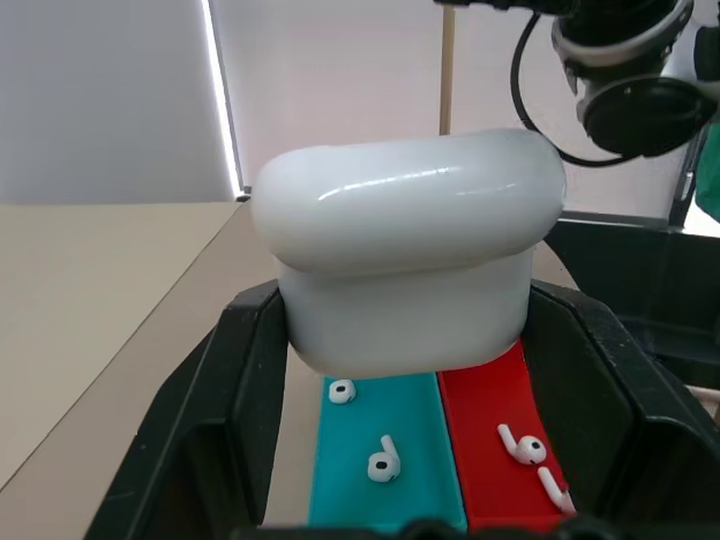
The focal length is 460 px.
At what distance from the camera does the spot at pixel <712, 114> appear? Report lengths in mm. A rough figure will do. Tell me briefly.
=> 261 mm from the camera.
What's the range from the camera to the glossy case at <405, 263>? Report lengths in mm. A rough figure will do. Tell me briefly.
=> 77 mm.
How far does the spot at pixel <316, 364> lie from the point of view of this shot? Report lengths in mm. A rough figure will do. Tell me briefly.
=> The depth is 94 mm.
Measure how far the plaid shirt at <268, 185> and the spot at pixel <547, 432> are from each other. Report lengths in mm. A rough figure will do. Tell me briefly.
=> I don't see the plaid shirt anywhere in the frame.
